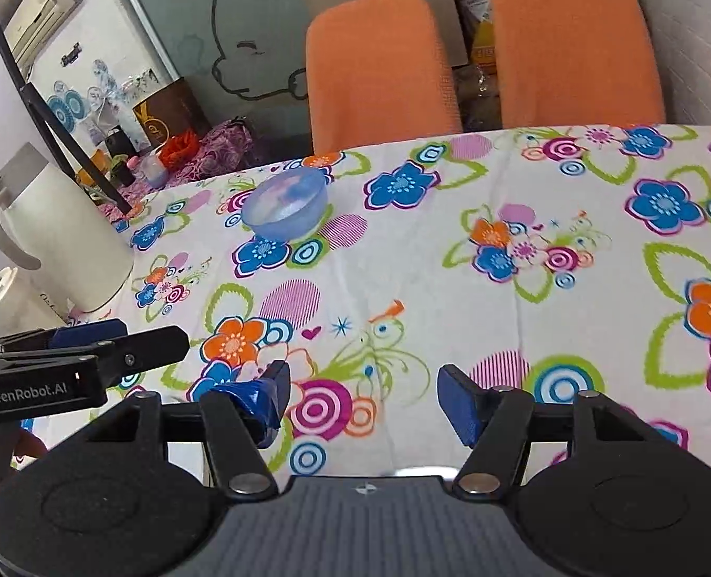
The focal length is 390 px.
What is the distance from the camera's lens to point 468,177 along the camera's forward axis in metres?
0.39

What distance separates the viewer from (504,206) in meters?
0.34

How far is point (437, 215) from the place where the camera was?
363 millimetres

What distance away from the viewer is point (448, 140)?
1.452 feet

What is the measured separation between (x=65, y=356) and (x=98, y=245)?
41.9cm

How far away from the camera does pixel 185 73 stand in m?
1.46

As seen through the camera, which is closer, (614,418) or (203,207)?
(614,418)

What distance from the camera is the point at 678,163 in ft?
0.95

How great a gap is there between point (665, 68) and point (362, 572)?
1227 mm

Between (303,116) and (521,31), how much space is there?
1083 millimetres

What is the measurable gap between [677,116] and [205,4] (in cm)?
168.0

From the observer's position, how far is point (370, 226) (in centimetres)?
38.6

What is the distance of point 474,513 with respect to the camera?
5.0cm

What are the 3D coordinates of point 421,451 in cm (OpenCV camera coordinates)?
(4.1, 10.2, 22.8)

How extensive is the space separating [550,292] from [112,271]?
0.54 m

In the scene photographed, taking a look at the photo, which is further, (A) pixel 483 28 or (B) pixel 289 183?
(A) pixel 483 28

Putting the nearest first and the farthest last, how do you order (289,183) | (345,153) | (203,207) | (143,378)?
(143,378), (289,183), (345,153), (203,207)

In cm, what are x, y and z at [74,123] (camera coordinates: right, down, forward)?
(-180.4, -102.7, 185.7)

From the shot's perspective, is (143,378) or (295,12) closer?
(143,378)

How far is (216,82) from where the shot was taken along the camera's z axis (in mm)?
1475

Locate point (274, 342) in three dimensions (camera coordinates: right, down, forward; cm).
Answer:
(-6.9, 4.6, 33.1)

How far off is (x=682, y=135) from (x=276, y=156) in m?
1.66

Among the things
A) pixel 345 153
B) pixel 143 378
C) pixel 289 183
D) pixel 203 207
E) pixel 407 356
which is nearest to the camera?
pixel 407 356
